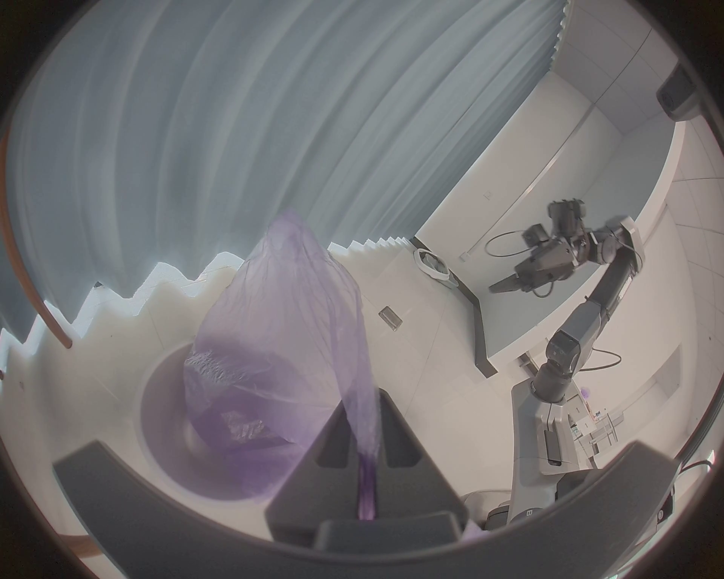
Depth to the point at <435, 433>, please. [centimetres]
About 60.4 cm from the camera.

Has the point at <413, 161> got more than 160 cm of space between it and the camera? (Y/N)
N.

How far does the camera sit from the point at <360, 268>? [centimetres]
The depth is 115.2 cm.

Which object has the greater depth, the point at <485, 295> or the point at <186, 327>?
The point at <485, 295> is farther.

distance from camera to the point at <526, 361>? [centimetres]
Looks like 161.5 cm.

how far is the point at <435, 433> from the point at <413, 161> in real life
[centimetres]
~127.5 cm

